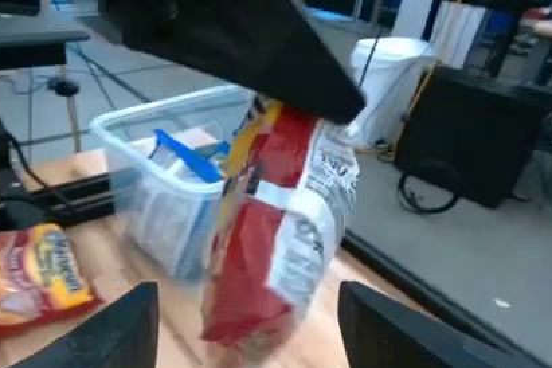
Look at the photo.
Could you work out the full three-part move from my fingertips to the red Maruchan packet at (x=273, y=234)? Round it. Estimate: 1 cm right, 0 cm up and 4 cm forward.
